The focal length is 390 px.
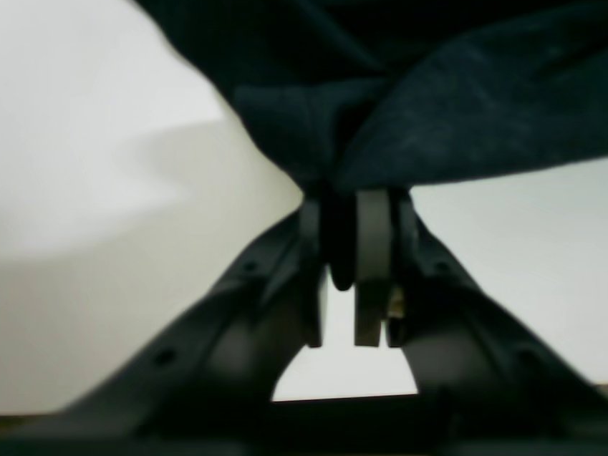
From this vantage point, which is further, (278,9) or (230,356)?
(278,9)

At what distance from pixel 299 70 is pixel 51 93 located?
5.08 inches

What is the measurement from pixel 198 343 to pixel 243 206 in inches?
4.66

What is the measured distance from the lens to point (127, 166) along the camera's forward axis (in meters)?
0.196

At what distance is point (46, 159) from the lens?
212 millimetres

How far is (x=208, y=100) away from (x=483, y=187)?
122 millimetres

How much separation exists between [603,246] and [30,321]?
0.966 feet

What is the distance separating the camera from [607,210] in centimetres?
13.6

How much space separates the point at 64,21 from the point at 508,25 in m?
0.193

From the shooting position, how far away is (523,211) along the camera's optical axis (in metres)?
0.146

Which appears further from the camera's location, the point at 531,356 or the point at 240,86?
the point at 240,86

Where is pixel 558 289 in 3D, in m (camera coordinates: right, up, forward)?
(0.103, -0.025, 0.146)

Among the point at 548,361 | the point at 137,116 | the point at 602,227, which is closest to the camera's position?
the point at 548,361

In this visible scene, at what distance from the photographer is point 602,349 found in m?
0.145

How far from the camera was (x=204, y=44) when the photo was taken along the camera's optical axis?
16.2cm

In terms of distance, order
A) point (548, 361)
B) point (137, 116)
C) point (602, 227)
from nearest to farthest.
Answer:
point (548, 361)
point (602, 227)
point (137, 116)

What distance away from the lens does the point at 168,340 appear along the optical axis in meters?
0.068

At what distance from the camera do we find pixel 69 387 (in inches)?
9.53

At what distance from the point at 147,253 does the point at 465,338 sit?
17.3cm

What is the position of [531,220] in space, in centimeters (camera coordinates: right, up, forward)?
(9.1, 0.3, 14.6)

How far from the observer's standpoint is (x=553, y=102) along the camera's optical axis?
0.126 meters

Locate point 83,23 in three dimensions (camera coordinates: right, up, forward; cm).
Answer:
(-9.9, 9.3, 18.9)

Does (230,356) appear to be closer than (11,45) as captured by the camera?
Yes
